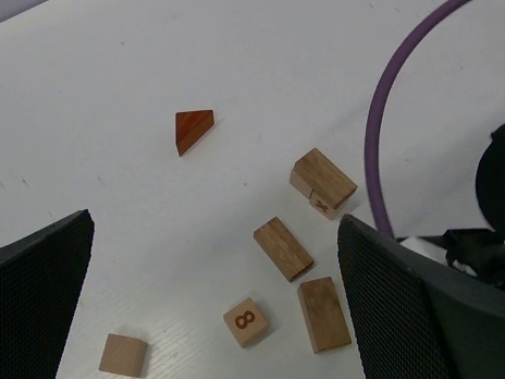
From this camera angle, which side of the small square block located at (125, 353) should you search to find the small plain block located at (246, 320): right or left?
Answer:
right
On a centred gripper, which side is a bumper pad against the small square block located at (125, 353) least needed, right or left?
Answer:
right
